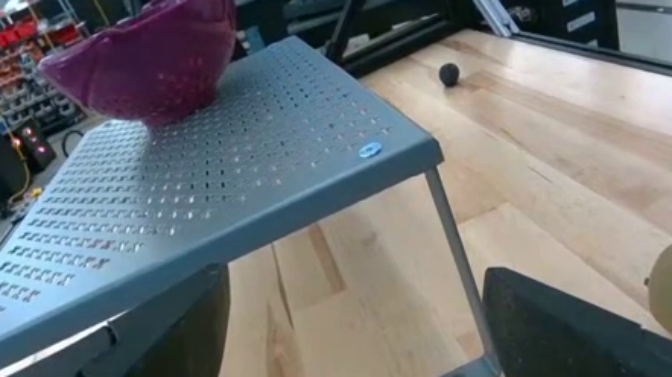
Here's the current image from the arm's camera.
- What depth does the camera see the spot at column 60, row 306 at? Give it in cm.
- 16.5 cm.
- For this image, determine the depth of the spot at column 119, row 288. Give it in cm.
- The camera is 16.6 cm from the spot at column 119, row 288.
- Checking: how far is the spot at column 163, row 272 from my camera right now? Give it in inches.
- 6.6 in, roughly.
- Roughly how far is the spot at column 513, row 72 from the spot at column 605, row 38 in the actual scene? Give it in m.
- About 0.442 m, straight-line.
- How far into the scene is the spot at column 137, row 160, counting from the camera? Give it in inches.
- About 11.0 in.
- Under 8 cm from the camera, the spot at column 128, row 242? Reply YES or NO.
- NO
